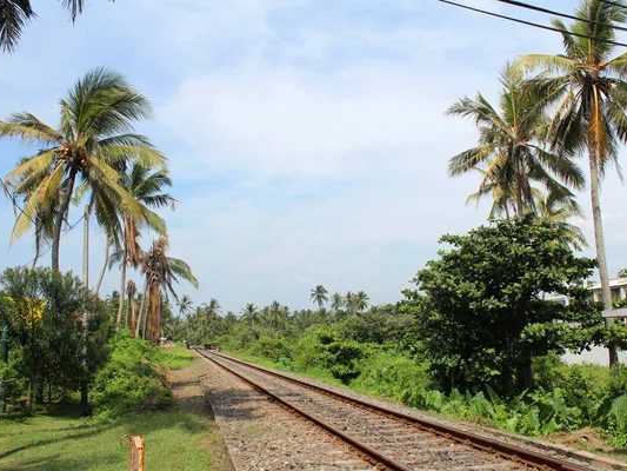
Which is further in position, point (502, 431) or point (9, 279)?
point (9, 279)

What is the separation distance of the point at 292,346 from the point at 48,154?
96.1ft

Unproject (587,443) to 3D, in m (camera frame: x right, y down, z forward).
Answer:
(4.62, 3.50, 8.85)

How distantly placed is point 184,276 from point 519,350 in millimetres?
31889

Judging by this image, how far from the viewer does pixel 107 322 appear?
14.0 meters

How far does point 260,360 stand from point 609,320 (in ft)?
92.2

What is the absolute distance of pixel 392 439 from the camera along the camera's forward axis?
8.98 metres

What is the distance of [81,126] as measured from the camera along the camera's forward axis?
15005mm

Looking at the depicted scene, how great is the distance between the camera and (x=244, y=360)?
38772mm

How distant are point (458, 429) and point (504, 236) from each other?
6453 millimetres

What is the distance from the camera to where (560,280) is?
13086mm

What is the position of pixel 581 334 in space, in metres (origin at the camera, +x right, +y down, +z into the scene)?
(6.44, 2.39, 12.59)

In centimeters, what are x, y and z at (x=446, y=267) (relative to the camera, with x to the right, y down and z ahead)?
(371, 90, 1467)

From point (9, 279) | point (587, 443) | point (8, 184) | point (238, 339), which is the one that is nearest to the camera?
point (587, 443)

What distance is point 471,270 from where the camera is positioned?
14067 millimetres

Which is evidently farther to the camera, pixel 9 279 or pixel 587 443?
pixel 9 279

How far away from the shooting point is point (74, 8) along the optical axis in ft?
30.3

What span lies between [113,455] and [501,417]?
7840 millimetres

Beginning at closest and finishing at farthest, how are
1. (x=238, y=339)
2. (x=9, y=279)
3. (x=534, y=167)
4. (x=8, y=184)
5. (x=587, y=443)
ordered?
(x=587, y=443) → (x=9, y=279) → (x=8, y=184) → (x=534, y=167) → (x=238, y=339)

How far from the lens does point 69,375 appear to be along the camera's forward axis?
44.1ft

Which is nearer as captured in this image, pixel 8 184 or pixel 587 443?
pixel 587 443

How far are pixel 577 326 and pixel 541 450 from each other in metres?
6.89

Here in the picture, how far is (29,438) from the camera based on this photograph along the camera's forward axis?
10.3 metres
